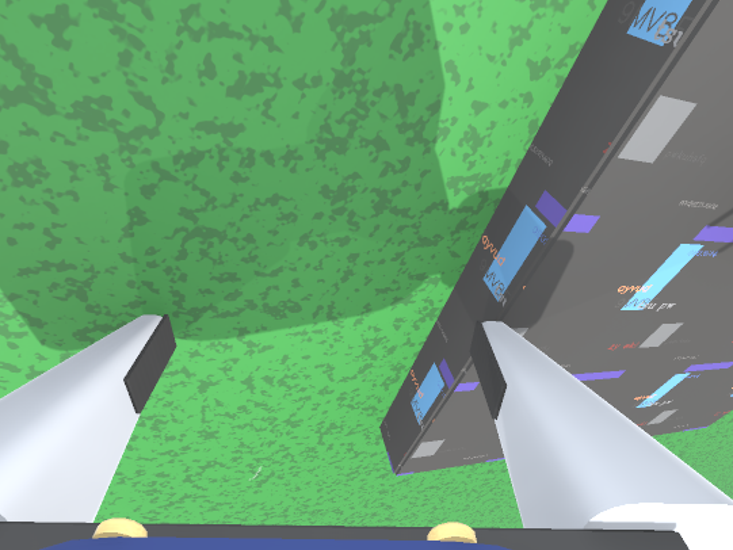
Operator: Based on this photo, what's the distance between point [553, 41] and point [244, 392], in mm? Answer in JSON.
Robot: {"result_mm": 114}
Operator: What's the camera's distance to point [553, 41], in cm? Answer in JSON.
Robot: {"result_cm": 7.3}
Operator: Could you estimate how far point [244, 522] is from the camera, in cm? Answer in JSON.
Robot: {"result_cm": 19.3}
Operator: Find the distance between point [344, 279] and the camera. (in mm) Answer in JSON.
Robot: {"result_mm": 101}
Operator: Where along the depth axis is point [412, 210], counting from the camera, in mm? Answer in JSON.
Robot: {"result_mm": 91}
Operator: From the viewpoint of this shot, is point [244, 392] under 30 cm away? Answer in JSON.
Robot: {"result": true}
